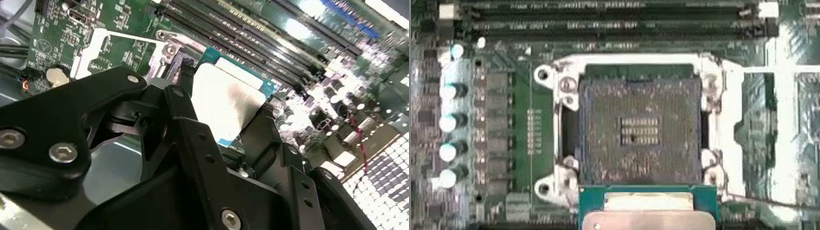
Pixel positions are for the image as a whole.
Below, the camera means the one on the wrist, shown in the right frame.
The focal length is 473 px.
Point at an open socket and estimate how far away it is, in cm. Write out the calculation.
Location: (640, 131)
Edge pixels: (577, 126), (701, 126)
Size in pixels = 701 - 577 = 124 px
Real size ≈ 6.0 cm
Distance = focal length * real size / size in pixels = 473 * 6.0 / 124 = 22.9 cm
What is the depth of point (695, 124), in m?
0.23
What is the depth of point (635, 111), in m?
0.23
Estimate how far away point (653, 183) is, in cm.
22.9
